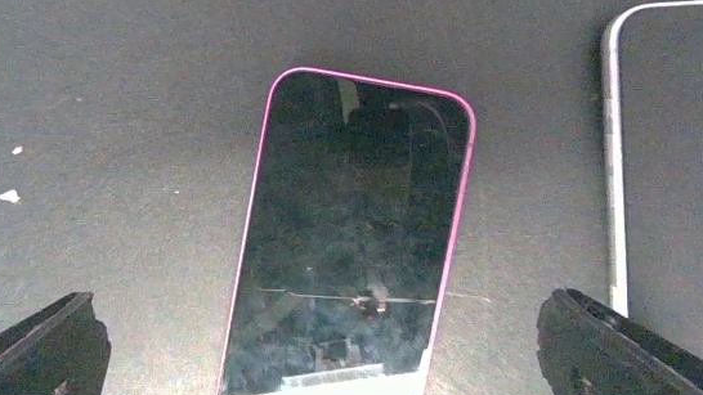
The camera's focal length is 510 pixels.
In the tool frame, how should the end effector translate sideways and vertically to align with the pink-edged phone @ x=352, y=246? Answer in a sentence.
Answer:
Shift 12 millimeters to the right and 41 millimeters down.
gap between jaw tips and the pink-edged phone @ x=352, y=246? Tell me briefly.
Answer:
Approximately 87 millimeters.
